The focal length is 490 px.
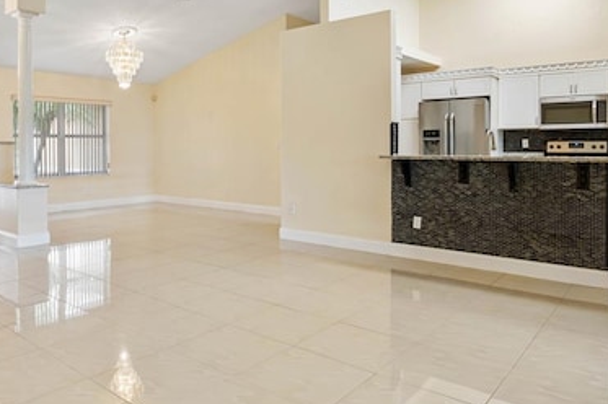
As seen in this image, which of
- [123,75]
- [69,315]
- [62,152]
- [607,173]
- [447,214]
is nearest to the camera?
[69,315]

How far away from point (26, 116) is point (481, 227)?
5.00 metres

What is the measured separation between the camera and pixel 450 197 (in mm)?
5066

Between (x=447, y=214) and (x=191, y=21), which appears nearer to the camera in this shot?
(x=447, y=214)

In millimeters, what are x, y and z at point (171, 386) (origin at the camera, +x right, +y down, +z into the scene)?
(-644, 876, 2383)

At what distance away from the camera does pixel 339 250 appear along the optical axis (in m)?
5.63

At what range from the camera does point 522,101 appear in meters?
6.95

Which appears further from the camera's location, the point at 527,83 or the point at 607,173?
the point at 527,83

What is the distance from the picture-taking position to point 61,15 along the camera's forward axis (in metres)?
6.06

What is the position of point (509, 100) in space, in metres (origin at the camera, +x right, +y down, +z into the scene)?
(2.69, -1.41, 7.00)

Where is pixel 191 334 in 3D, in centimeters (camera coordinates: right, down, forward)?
(-70, 80, 303)

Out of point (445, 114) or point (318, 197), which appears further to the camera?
point (445, 114)

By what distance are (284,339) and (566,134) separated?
217 inches

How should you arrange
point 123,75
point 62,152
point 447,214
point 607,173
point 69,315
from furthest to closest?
point 62,152, point 123,75, point 447,214, point 607,173, point 69,315

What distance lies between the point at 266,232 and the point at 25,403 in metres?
4.63

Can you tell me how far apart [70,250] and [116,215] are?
2732 millimetres

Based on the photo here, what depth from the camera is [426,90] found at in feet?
23.7

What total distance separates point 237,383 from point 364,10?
507 centimetres

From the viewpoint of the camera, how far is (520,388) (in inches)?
103

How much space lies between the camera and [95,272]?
14.2 ft

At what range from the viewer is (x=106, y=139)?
29.6 ft

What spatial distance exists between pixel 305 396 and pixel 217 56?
738 cm

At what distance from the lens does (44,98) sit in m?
7.85
